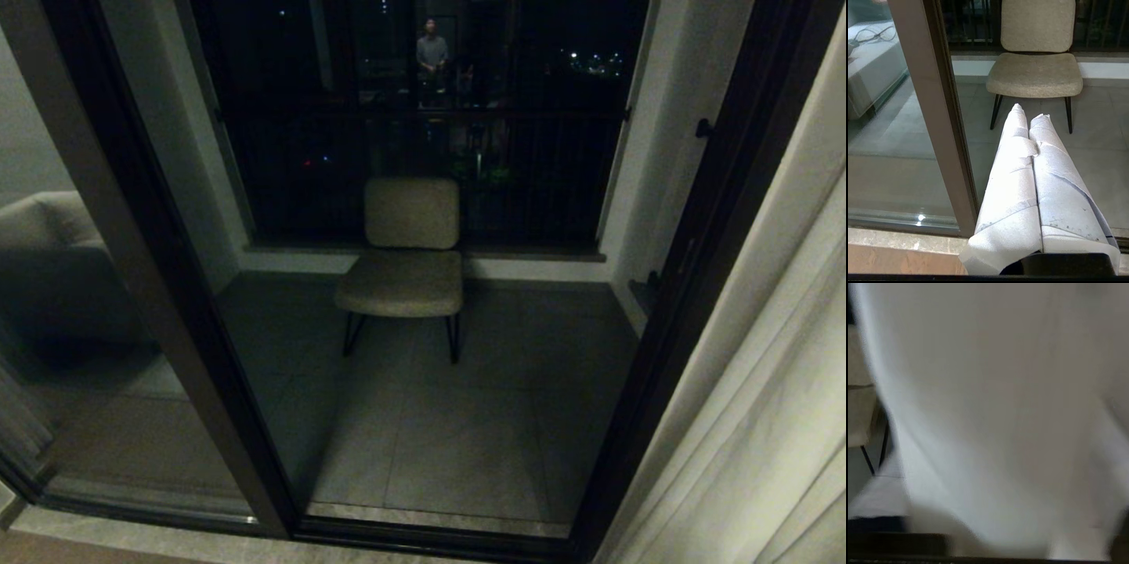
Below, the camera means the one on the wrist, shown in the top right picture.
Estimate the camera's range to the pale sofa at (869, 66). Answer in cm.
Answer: 68.6 centimeters
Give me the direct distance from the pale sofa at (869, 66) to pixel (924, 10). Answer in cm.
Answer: 22.9 centimeters
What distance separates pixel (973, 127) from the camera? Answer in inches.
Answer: 80.5 inches
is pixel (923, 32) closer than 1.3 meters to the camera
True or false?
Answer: True
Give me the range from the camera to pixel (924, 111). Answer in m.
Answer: 0.757 meters
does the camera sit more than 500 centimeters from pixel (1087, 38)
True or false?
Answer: False
